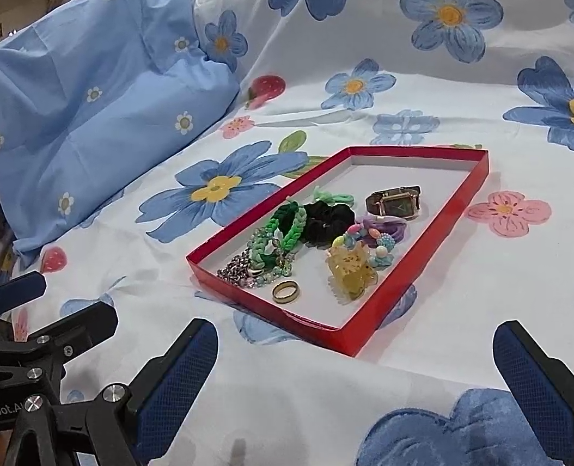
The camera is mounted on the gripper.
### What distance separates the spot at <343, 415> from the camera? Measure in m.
Roughly 0.14 m.

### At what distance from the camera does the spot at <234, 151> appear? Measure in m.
Roughly 0.62 m.

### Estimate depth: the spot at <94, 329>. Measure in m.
Roughly 0.14 m.

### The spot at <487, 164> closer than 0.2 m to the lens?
No.

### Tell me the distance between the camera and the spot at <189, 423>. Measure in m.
Roughly 0.16 m.

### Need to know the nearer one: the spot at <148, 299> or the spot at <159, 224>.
The spot at <148, 299>.

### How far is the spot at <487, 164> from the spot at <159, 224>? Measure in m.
Roughly 0.45 m.

